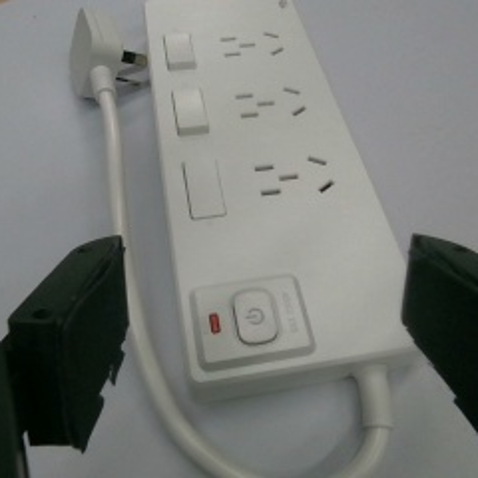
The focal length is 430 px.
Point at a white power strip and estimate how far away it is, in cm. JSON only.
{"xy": [287, 257], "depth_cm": 16.1}
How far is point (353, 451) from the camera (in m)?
0.150
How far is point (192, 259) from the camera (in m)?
0.159
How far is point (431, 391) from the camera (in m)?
0.161
